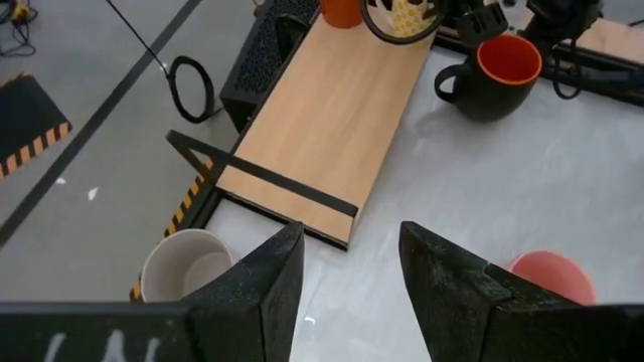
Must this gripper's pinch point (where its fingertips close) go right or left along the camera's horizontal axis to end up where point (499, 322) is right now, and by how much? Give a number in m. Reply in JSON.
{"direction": "right", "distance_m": 0.021}

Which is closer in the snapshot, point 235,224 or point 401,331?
point 401,331

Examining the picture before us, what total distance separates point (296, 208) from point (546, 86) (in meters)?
0.477

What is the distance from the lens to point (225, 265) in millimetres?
443

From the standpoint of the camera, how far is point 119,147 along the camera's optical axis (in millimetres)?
1490

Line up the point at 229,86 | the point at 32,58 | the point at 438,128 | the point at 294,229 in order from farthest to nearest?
the point at 32,58 → the point at 229,86 → the point at 438,128 → the point at 294,229

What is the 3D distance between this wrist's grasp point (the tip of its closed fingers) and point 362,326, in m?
0.347

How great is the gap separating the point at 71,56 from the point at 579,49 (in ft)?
7.133

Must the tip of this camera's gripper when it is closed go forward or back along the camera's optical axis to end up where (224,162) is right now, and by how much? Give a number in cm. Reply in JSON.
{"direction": "forward", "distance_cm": 20.0}

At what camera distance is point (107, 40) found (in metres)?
1.752

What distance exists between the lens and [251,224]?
468mm

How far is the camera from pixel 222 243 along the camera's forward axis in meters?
0.373

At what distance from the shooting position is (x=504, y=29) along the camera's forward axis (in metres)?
0.369

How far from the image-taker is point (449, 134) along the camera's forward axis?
0.517 m

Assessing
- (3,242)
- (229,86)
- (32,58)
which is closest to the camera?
(229,86)

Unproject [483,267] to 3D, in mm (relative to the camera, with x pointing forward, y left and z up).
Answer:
(73, -36, -19)

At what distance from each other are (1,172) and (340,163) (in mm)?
1793

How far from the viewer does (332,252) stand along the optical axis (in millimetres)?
451

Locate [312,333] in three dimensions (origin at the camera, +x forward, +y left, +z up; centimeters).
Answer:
(41.3, 1.5, -19.0)

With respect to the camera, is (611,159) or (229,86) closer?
(611,159)

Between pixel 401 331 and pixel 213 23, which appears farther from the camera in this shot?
pixel 213 23

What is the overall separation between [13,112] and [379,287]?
2.032m

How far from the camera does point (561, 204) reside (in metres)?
0.469

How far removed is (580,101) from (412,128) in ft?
0.954

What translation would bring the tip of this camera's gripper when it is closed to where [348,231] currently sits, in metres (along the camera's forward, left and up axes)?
(0.304, -0.020, -0.041)

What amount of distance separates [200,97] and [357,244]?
1.328 m

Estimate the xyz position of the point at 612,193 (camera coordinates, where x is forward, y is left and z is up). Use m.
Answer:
(0.474, -0.423, -0.014)
